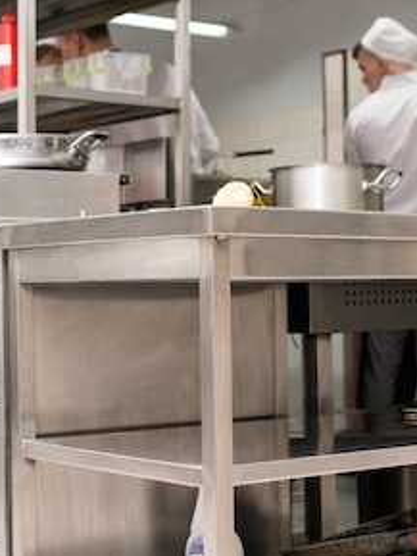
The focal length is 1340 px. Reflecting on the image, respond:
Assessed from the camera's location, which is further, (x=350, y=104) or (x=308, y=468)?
(x=350, y=104)

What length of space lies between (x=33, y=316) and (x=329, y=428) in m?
0.55

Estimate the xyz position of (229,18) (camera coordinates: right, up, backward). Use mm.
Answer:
(132, 1615, -8236)

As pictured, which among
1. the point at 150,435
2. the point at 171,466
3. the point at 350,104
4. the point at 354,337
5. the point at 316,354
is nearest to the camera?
the point at 171,466

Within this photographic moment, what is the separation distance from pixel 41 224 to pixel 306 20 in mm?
5731

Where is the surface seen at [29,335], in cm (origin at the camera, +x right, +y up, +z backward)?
(-30, -10, -226)

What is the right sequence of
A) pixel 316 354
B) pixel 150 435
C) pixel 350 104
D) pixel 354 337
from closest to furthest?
pixel 150 435 → pixel 316 354 → pixel 354 337 → pixel 350 104

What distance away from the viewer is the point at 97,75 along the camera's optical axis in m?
4.10

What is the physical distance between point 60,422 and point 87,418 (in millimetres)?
56

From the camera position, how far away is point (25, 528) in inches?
88.0

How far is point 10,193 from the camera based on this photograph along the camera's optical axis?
245 centimetres

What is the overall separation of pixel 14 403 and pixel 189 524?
1.47 feet

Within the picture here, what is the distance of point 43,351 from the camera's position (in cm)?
229

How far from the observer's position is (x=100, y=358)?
2.37 metres

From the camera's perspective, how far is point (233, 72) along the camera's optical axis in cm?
820

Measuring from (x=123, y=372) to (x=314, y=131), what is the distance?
518cm

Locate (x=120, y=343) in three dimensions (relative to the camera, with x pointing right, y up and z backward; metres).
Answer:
(-0.16, -0.12, -2.40)

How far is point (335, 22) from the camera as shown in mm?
7434

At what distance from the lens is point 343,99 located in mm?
6801

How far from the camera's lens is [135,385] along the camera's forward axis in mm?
2424

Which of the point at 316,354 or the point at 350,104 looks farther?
the point at 350,104

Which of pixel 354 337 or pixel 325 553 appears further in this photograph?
pixel 354 337

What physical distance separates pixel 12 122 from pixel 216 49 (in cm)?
402
